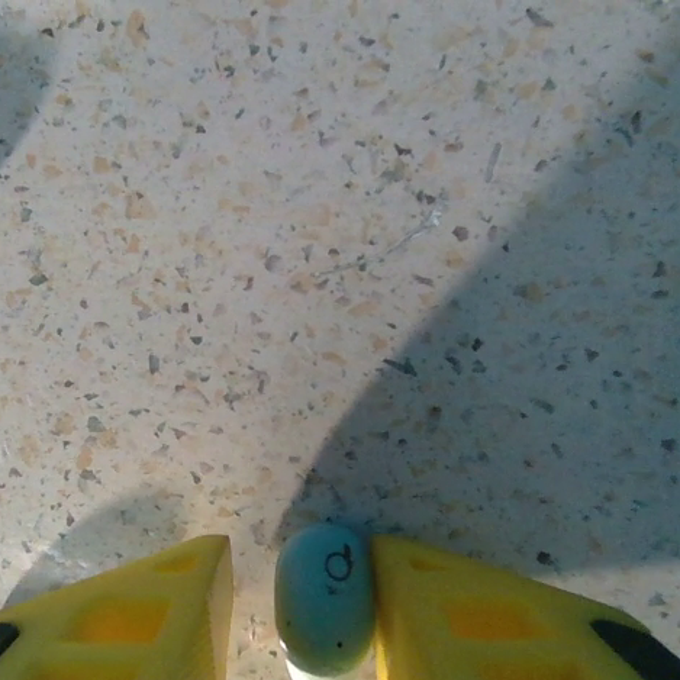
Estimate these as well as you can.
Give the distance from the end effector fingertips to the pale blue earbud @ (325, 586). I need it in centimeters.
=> 1.0 centimetres
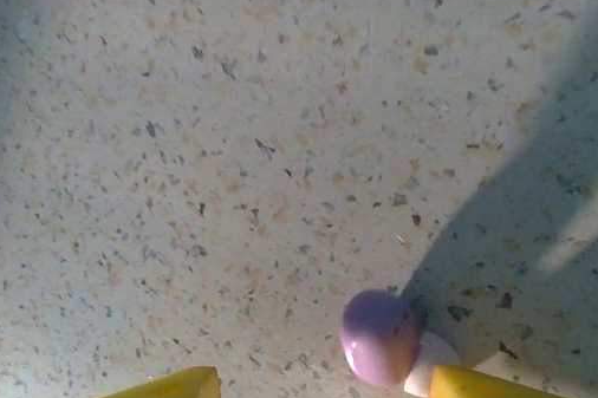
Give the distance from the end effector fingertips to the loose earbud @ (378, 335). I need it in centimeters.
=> 1.5 centimetres
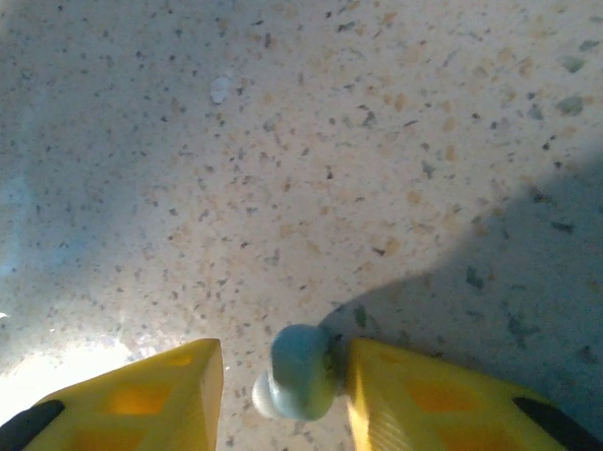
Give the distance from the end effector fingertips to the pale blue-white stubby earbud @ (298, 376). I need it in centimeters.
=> 0.7 centimetres
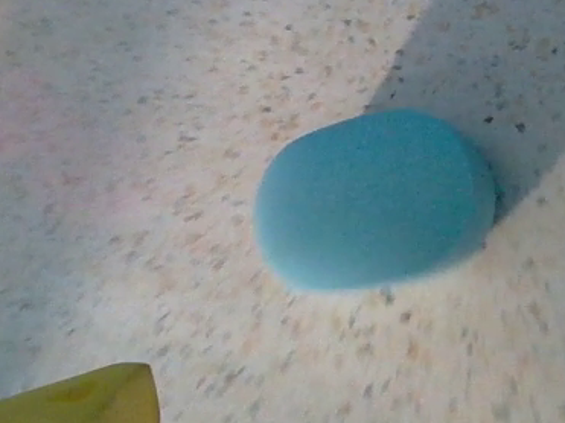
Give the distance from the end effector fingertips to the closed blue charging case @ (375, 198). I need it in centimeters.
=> 5.1 centimetres
